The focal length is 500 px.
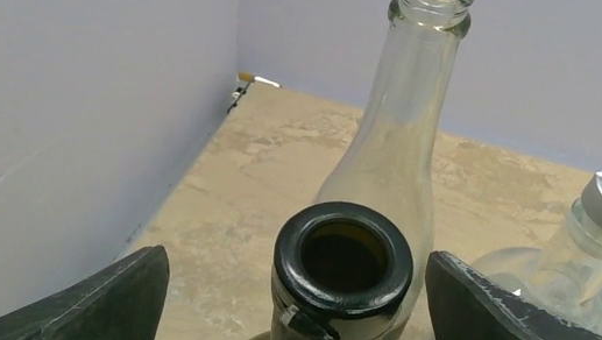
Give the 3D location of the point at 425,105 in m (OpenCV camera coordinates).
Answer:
(0.054, -0.028, 0.215)

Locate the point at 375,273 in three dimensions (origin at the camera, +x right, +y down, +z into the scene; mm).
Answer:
(17, 23, 112)

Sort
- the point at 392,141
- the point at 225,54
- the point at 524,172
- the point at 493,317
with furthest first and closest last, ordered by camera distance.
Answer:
the point at 225,54, the point at 524,172, the point at 392,141, the point at 493,317

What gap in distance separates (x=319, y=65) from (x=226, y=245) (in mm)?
274

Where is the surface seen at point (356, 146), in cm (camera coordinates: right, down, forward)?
(2.8, -1.2, 24.5)

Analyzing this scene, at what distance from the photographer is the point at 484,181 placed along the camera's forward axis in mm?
558

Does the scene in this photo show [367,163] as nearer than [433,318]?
No

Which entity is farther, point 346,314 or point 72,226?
point 72,226

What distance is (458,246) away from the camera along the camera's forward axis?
48.7 cm

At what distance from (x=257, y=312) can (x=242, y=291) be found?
0.079ft

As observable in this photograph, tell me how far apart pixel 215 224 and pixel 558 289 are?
31.7 centimetres

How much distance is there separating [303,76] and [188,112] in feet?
0.547

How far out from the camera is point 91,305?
100 mm

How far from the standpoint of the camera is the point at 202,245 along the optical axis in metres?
0.464

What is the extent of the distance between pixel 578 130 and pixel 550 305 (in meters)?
0.390

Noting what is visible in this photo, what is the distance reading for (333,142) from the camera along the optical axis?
583mm

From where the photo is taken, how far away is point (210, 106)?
610 millimetres

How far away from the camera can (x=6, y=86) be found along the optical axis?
12.08 inches

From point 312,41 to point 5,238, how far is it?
0.399 meters

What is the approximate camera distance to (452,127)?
61.9 cm

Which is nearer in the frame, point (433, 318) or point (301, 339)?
point (301, 339)

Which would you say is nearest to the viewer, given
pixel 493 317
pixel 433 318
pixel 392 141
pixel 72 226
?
pixel 493 317

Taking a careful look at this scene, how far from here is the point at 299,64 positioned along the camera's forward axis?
0.638 m
